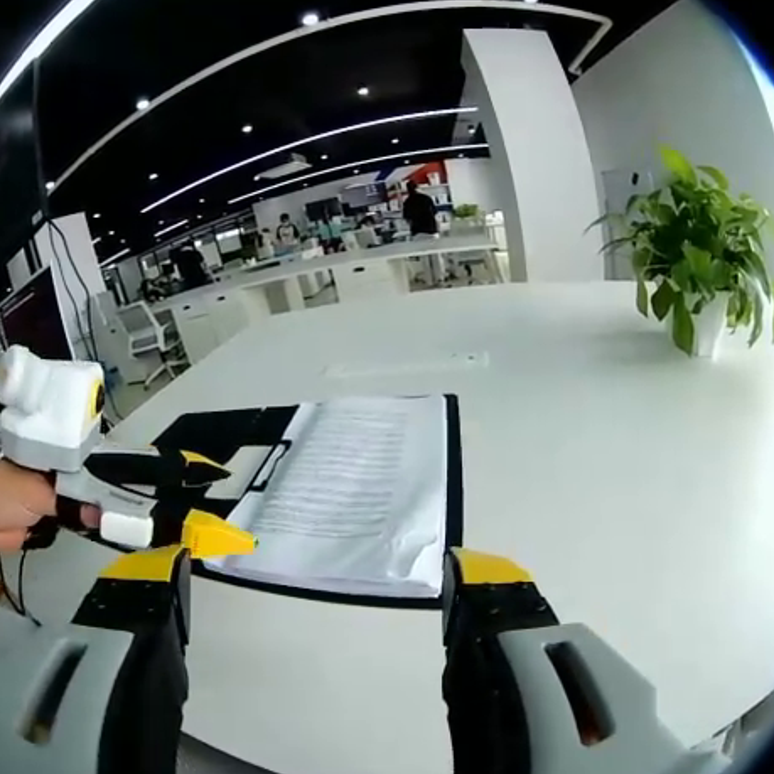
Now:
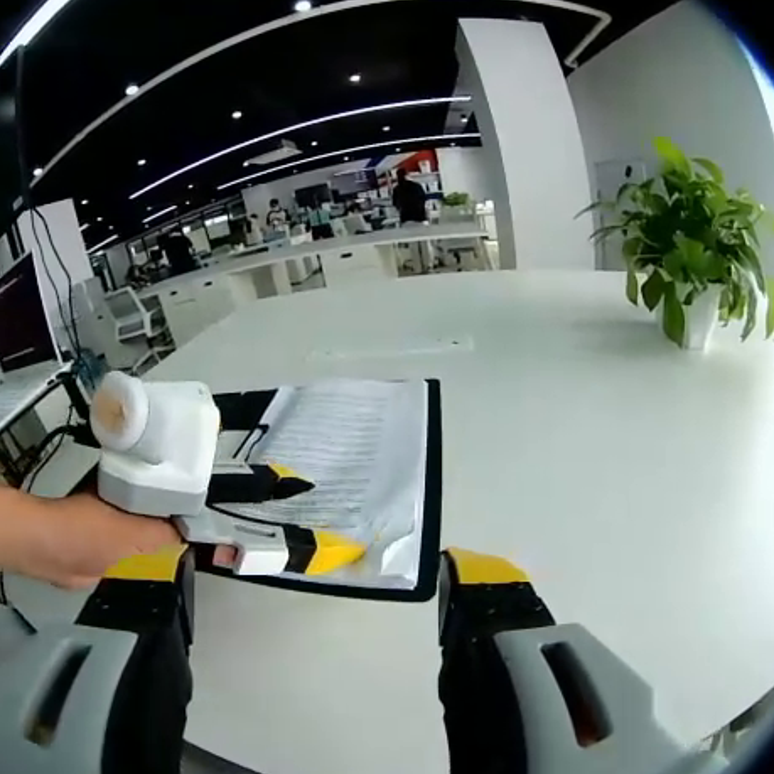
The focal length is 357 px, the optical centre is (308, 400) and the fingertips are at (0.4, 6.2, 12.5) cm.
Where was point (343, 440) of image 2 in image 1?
[365, 455]
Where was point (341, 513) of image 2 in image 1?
[366, 524]
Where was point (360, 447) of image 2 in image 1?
[382, 461]
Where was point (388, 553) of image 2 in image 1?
[412, 563]
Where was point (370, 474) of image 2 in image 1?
[393, 487]
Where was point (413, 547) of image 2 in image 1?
[437, 555]
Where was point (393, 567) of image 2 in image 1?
[418, 576]
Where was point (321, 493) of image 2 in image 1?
[345, 505]
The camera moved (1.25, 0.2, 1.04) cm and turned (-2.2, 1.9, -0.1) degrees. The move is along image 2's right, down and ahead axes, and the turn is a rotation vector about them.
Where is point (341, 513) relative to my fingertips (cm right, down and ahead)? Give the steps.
Same point in image 1: (366, 524)
Lens distortion: too large to triangulate
Depth ≈ 28.8 cm
Right of the camera ≈ 2.8 cm
Down from the camera ≈ 9.4 cm
From the fingertips = (right, down, depth) − fingertips = (2.8, 9.4, 28.8) − (0.4, 6.2, 12.5) = (2.4, 3.2, 16.3) cm
Would the fingertips close on that exact spot? no
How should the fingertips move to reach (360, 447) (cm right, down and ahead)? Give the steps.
Same point in image 1: (382, 461)
Lens distortion: small
Without the rotation = (382, 461) rotated by (2.2, -1.9, 0.1) degrees = (369, 447)
Parallax in x = 369 − 360 = 9 px, too small to triangulate
Depth ≈ 36.6 cm
Right of the camera = (x − centre x) × depth / focal length = (360 − 308) × 36.6 / 357 = 5.3 cm
Down from the camera = (y − centre y) × depth / focal length = (447 − 400) × 36.6 / 357 = 4.8 cm
From the fingertips = (right, down, depth) − fingertips = (5.3, 4.8, 36.6) − (0.4, 6.2, 12.5) = (4.9, -1.4, 24.1) cm
Would the fingertips close on that exact spot? no
